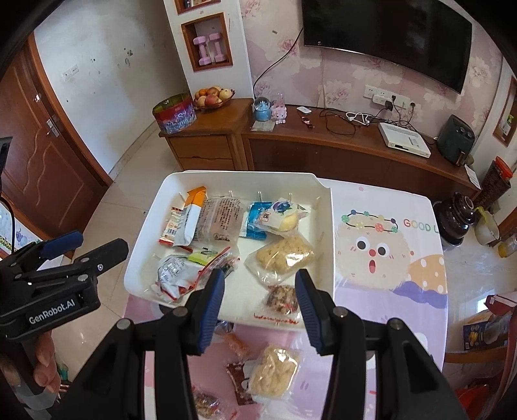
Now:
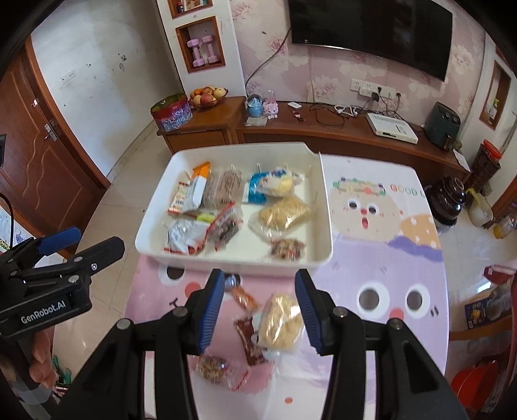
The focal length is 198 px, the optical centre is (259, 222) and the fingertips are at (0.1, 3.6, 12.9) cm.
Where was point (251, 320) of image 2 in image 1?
[242, 367]
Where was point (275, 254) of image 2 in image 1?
[271, 305]
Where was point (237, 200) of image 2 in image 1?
[233, 234]
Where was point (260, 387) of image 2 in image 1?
out of view
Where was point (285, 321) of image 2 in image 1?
[276, 372]
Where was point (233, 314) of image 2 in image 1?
[225, 356]
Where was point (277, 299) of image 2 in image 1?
[269, 352]
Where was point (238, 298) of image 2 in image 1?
[230, 343]
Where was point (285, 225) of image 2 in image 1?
[285, 269]
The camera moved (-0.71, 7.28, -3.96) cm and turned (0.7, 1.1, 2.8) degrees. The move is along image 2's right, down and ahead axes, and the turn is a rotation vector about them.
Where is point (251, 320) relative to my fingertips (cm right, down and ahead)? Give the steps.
Match in image 1: (242, 367)
Lens distortion: too large to triangulate
Depth ≈ 28.0 cm
Right of the camera ≈ -1.2 cm
Down from the camera ≈ 15.3 cm
From the fingertips = (right, down, depth) − fingertips = (-1.2, 15.3, 28.0) − (0.1, 3.6, 12.9) = (-1.3, 11.7, 15.1) cm
Between the fingers? no
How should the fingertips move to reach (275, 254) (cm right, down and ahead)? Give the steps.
Match in image 1: (271, 305)
Lens distortion: too large to triangulate
Depth ≈ 30.8 cm
Right of the camera = (x − centre x) × depth / focal length = (275 − 259) × 30.8 / 198 = 2.5 cm
Down from the camera = (y − centre y) × depth / focal length = (254 − 222) × 30.8 / 198 = 5.0 cm
From the fingertips = (right, down, depth) − fingertips = (2.5, 5.0, 30.8) − (0.1, 3.6, 12.9) = (2.4, 1.4, 17.9) cm
Between the fingers? no
